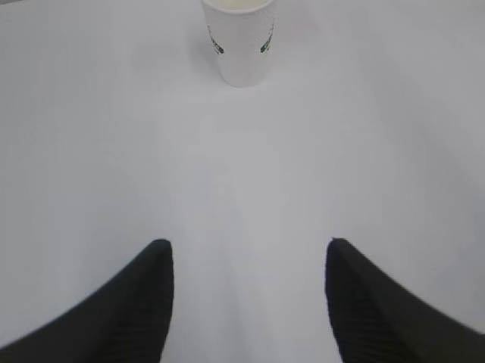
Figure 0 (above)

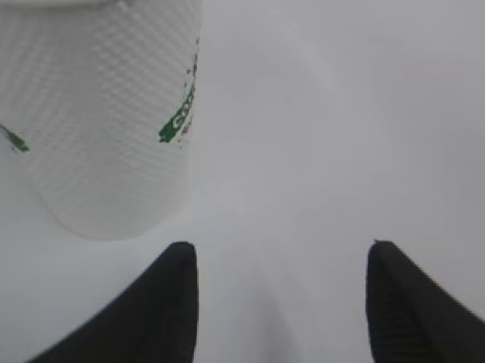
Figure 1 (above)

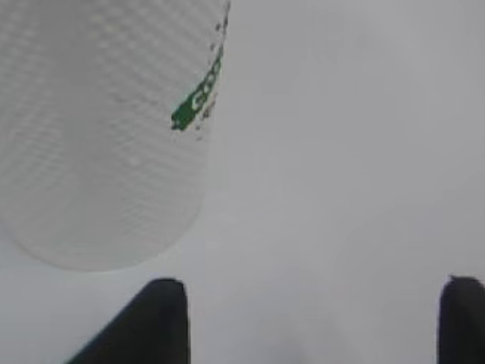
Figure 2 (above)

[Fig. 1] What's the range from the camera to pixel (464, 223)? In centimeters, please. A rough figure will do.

21 centimetres.

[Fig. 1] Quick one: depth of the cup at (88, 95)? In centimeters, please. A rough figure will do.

13 centimetres.

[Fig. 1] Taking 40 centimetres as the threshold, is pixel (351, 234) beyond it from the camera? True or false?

False.

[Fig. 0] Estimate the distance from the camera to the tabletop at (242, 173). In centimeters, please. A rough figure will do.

39 centimetres.

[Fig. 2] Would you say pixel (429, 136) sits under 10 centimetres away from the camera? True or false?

False.

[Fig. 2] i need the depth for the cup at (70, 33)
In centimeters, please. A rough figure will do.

13 centimetres.

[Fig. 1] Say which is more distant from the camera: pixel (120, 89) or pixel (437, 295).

Pixel (120, 89).

